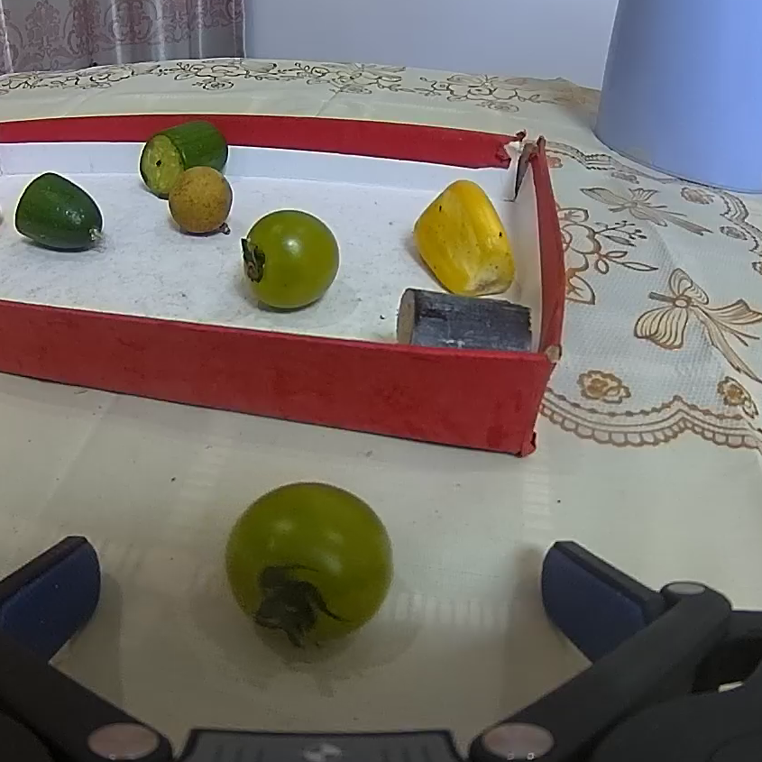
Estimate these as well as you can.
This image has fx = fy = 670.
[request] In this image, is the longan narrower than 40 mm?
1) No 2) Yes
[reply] 2
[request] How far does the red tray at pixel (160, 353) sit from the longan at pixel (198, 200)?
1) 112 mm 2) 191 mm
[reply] 1
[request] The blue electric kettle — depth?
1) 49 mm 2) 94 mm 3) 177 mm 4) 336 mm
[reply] 4
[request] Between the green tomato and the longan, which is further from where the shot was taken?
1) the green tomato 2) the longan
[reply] 2
